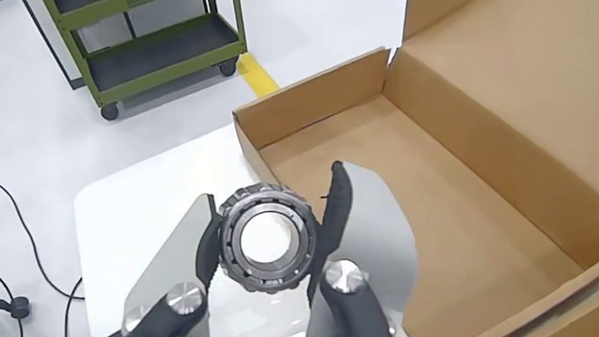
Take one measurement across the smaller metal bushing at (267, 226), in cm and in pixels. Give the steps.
Physical span ≈ 3.3 cm
Edge pixels: (266, 184), (270, 291)
Span in pixels = √((270 - 266)² + (291 - 184)²) = 107 px
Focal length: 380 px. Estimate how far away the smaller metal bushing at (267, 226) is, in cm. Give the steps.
Depth = focal length × physical span / span in pixels = 380 × 3.3 / 107 = 11.7 cm
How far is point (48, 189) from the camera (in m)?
1.371
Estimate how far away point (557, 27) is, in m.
0.374
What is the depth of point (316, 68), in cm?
151.0
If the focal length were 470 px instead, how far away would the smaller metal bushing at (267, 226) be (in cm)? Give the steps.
Depth = focal length × physical span / span in pixels = 470 × 3.3 / 107 = 14.5 cm
